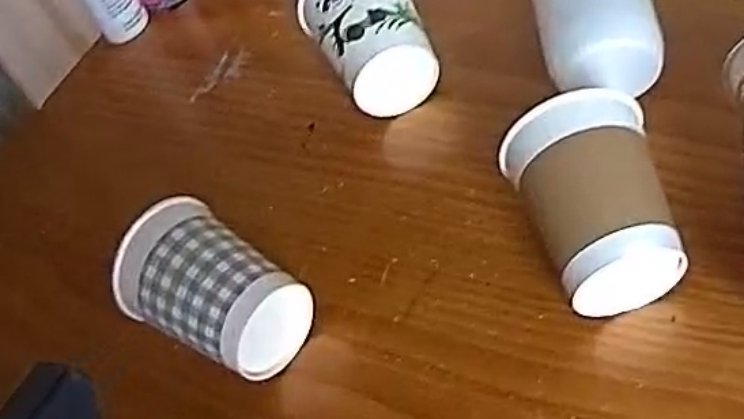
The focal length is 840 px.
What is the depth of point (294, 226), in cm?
47.1
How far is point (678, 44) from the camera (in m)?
0.482
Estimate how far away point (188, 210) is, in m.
0.420
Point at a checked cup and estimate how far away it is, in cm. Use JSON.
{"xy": [214, 287], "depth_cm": 38.0}
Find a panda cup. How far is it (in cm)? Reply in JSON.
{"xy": [370, 36], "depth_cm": 47.9}
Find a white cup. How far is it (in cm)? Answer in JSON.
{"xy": [595, 15], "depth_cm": 43.9}
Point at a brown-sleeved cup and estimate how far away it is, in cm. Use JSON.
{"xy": [595, 206], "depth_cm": 34.9}
